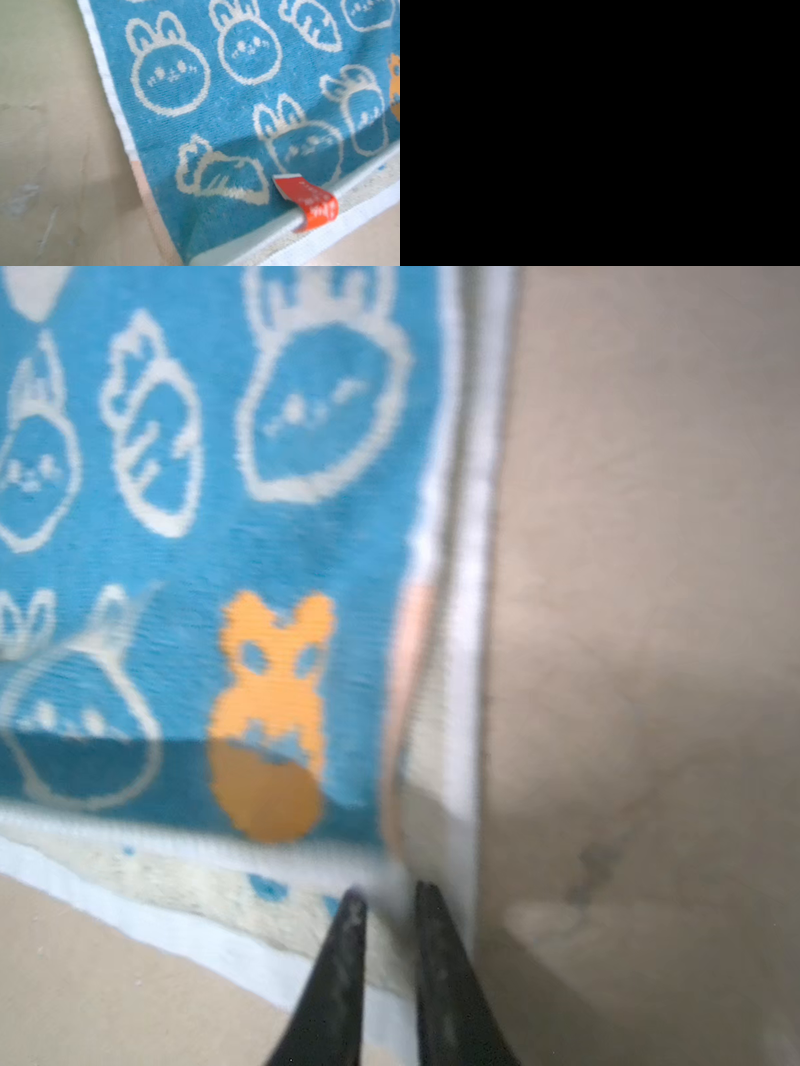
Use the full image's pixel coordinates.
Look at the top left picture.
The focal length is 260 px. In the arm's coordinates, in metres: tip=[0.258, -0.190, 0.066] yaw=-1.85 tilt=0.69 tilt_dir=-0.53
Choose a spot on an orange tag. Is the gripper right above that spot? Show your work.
Orange tag: at (309, 203)
Going straight down, the gripper lands at: (171, 227)
Error right in the image ≈ 0.076 m
Error up in the image ≈ 0.012 m
Image right, in the arm's axes = (cos(yaw), sin(yaw)) = (cos(-1.85), sin(-1.85)) = (-0.276, -0.961)
Image up, in the arm's axes = (-sin(yaw), cos(yaw)) = (0.961, -0.276)
Move = error right × image right + error up × image up = 0.076 × (-0.276, -0.961) + 0.012 × (0.961, -0.276) = (-0.009, -0.076) m
New position = tip + move = (0.258, -0.190) + (-0.009, -0.076) = (0.249, -0.266) m
Distance to move = √((-0.009)² + (-0.076)²) = 0.077 m
Lined up (within 0.02 m)? 0.077 ≥ 0.02, so no
